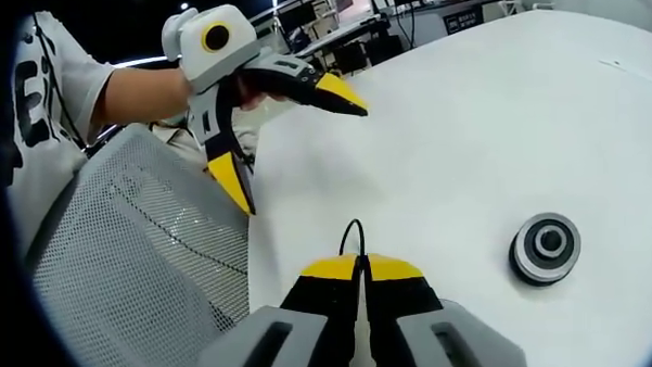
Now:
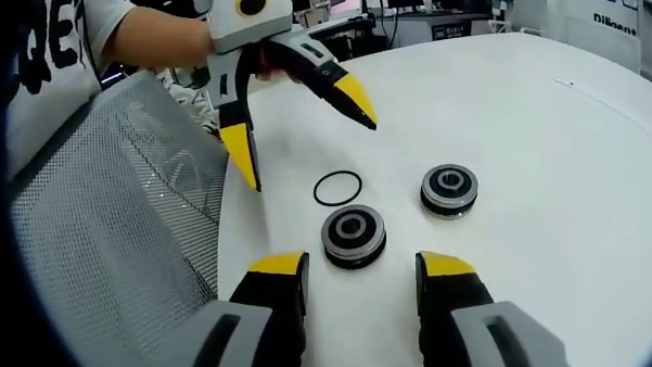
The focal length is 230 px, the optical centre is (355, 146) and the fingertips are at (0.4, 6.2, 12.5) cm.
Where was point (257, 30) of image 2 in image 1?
[228, 62]
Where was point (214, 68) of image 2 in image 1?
[195, 109]
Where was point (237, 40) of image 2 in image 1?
[212, 76]
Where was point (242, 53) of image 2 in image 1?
[219, 88]
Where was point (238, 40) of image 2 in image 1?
[213, 76]
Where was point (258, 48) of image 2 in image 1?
[235, 78]
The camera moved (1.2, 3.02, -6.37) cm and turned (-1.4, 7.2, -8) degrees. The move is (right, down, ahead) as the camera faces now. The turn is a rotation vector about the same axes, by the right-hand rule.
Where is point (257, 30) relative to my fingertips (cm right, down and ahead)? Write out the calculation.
Match in image 1: (228, 62)
Lens distortion: too large to triangulate
Depth by eye ≈ 17.0 cm
Right of the camera ≈ -8.5 cm
Down from the camera ≈ -10.1 cm
Offset = (right, down, depth) - fingertips = (-8.5, -10.1, 17.0) - (0.4, 6.2, 12.5) = (-8.9, -16.3, 4.5) cm
Would the fingertips close on that exact spot? no
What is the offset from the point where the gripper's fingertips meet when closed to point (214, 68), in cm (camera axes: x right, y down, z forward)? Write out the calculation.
Match in image 1: (195, 109)
Lens distortion: large, but it mostly cancels out here
Corrected for the turn = (195, 109) rotated by (1.4, -7.2, 8) degrees = (155, 73)
Parallax in x = 155 - 214 = -59 px
Pixels from centre = 155 - 355 = -200 px
Depth = (focal length · move right - pixels from centre · move ahead) / parallax = (230 · 1.2 - (-200) · (-6.37)) / (-59) = (276 - 1274) / (-59) = -998 / (-59) = 16.9 cm
Right of the camera ≈ -12.6 cm
Down from the camera ≈ -6.9 cm
Offset = (right, down, depth) - fingertips = (-12.6, -6.9, 16.9) - (0.4, 6.2, 12.5) = (-13.0, -13.1, 4.4) cm
Would the fingertips close on that exact spot? no
